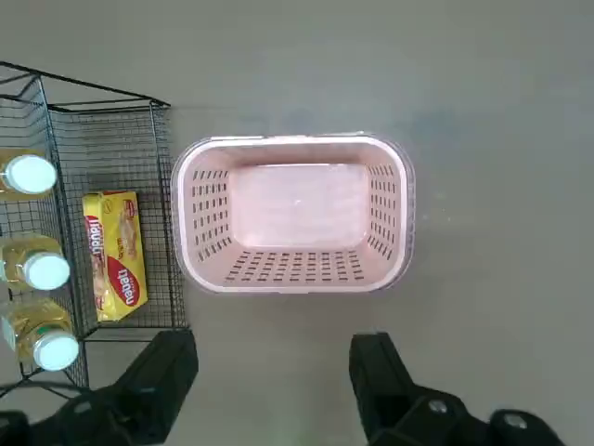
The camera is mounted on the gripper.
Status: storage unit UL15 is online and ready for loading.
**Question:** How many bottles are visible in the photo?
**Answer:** Three bottles

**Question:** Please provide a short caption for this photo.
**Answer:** An empty plastic basket rests on a grey surface beside black wire racks holding bottles and a packet, with a gripper's jaws in the foreground.

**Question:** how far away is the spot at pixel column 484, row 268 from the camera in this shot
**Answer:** roughly 61.2cm

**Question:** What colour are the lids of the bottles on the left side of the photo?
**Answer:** White

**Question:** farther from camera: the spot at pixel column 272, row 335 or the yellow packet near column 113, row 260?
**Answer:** the spot at pixel column 272, row 335

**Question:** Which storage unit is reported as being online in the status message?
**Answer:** The status message reports that storage unit UL15 is online.

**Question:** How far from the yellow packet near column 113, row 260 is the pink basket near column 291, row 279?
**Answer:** roughly 29.2cm

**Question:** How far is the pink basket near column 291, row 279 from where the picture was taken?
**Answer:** roughly 49.4cm

